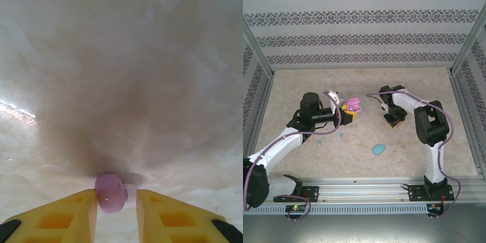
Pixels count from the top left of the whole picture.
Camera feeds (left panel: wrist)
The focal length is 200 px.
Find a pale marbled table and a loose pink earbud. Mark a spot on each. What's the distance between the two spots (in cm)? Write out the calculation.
Pale marbled table: pixel (116, 76), depth: about 7.4 cm
Loose pink earbud: pixel (111, 192), depth: about 9.4 cm
Gap across the image: about 5.0 cm
Depth gap = 9.4 - 7.4 = 2.0 cm
Straight-line distance = sqrt(gap across the image^2 + depth gap^2) = sqrt(5.0^2 + 2.0^2) = 5.4 cm
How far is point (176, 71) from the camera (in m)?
0.077
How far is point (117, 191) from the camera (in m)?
0.095
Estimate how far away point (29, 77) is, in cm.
6.9
